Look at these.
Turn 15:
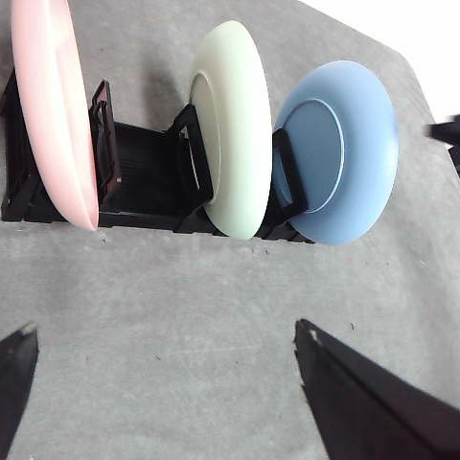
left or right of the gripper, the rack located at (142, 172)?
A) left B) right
A
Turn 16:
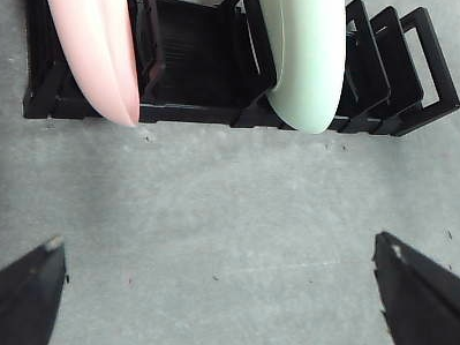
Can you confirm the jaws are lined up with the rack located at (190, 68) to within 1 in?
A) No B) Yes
A
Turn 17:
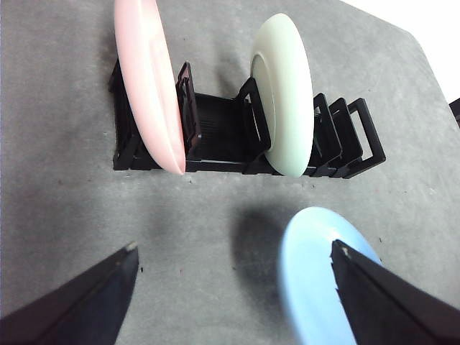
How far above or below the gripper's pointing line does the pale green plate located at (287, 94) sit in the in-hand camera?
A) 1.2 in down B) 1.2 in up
B
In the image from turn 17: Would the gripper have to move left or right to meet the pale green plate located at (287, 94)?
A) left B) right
B
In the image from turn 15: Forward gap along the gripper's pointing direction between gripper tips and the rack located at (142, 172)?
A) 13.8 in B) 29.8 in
A
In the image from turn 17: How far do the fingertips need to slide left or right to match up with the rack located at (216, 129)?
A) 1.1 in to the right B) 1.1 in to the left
B
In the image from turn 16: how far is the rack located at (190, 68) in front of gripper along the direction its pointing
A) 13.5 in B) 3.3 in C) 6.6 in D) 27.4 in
A
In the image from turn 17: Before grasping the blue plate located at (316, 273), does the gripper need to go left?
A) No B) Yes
A
